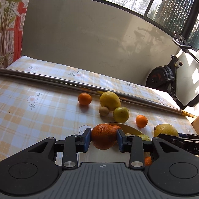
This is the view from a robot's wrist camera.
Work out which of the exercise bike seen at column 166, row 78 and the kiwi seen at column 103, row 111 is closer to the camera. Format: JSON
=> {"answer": "kiwi"}
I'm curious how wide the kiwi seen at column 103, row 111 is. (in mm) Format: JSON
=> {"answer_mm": 30}
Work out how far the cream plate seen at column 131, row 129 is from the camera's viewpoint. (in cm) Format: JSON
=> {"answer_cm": 28.9}
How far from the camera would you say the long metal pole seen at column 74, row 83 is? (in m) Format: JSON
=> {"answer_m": 0.359}
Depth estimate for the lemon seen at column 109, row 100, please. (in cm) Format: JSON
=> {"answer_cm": 32.5}
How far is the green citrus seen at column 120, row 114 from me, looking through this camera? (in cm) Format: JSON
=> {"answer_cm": 30.5}
